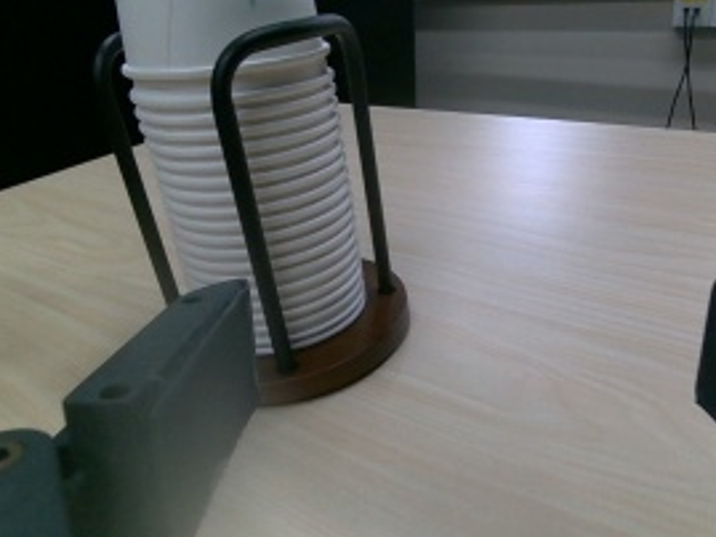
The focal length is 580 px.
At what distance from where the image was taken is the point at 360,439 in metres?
0.200

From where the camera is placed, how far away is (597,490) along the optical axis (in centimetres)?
16.5

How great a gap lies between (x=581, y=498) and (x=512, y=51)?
1588 mm

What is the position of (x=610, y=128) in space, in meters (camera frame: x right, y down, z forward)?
(0.215, -0.119, 0.472)

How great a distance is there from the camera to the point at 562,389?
0.674 feet

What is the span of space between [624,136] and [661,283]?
0.236 m

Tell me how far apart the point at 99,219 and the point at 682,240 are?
14.83 inches

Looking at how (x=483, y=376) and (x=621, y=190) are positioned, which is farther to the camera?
(x=621, y=190)

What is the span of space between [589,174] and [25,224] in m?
0.399

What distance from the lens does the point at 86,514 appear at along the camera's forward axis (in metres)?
0.065

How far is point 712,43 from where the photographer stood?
1.260 m

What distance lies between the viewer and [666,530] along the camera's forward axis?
15.0cm

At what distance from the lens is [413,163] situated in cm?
44.7

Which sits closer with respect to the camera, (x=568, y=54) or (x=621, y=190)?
(x=621, y=190)

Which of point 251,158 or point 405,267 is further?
point 405,267

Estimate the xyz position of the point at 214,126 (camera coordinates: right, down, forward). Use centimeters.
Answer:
(-4.5, -4.6, 19.2)

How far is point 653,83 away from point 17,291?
1464mm

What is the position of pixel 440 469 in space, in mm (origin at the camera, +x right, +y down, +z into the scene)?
(27, 64, 182)

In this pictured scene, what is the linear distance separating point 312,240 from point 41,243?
0.863 ft

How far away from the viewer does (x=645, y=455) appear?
6.81 inches

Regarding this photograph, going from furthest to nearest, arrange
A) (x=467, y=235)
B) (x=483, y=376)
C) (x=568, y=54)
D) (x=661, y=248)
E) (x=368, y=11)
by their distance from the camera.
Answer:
1. (x=568, y=54)
2. (x=368, y=11)
3. (x=467, y=235)
4. (x=661, y=248)
5. (x=483, y=376)

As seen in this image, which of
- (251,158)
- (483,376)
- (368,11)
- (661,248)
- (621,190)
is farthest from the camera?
(368,11)

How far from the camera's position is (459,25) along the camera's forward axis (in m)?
1.624
